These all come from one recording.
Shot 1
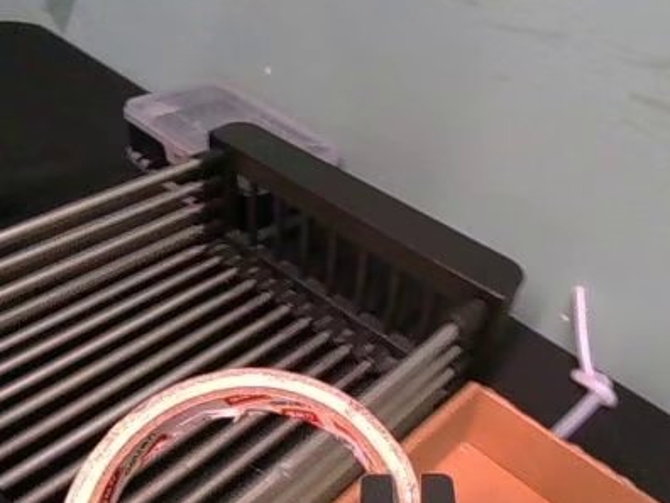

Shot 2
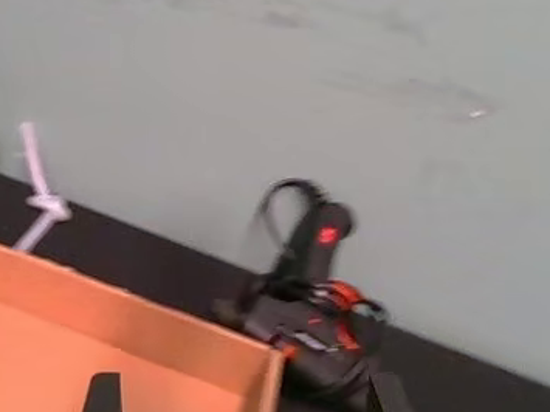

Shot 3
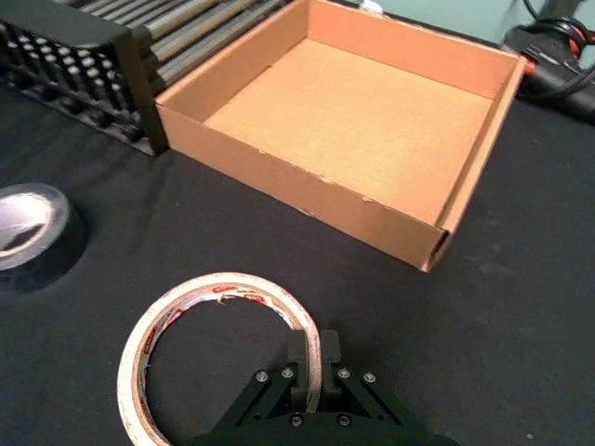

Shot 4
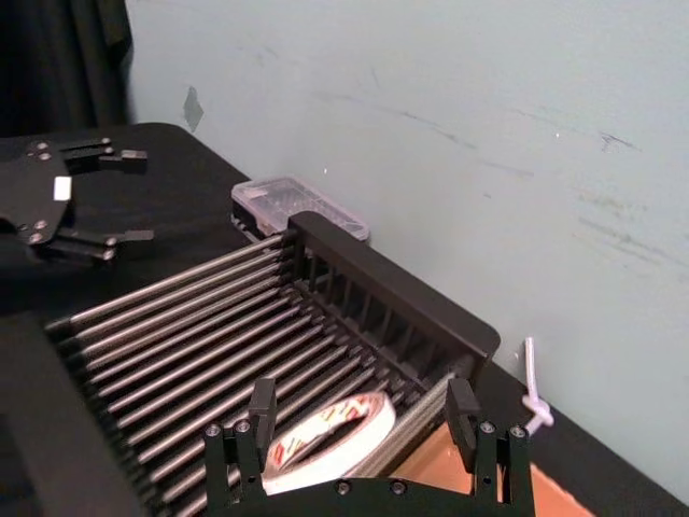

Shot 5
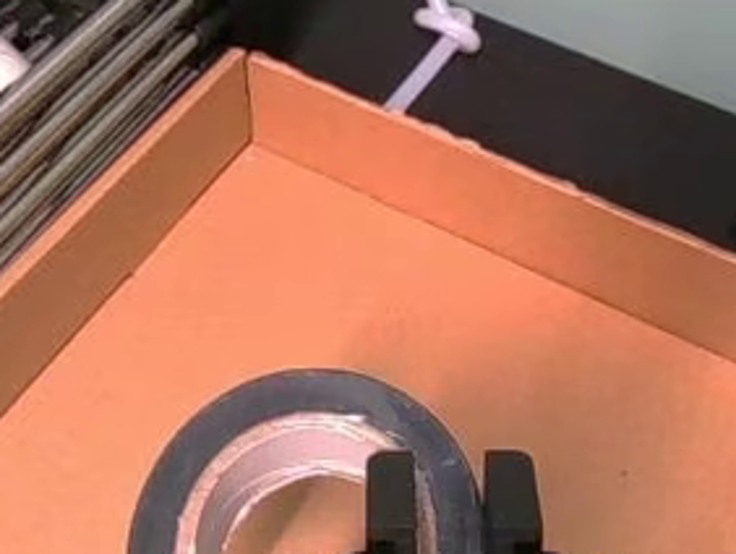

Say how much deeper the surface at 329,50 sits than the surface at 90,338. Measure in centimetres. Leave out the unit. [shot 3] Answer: 16.8
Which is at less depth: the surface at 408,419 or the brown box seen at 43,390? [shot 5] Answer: surface at 408,419
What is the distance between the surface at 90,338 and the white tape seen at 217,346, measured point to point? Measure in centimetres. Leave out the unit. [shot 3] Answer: 6.5
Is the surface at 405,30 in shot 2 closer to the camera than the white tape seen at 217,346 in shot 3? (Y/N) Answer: N
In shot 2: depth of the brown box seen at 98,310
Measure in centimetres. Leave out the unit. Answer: 31.5
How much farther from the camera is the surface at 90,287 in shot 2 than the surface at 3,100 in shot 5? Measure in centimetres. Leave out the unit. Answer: 6.0
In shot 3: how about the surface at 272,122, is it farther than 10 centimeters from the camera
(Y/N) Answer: Y
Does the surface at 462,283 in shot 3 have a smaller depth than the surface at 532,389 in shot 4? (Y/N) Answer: Y
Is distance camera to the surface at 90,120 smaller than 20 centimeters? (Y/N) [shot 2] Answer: N
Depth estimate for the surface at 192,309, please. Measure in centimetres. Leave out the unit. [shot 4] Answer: 35.7
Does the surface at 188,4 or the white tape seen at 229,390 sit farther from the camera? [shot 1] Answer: surface at 188,4
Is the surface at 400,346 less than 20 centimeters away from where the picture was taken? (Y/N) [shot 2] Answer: N
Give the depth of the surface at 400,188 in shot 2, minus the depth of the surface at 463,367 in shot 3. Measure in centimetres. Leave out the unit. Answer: 19.9
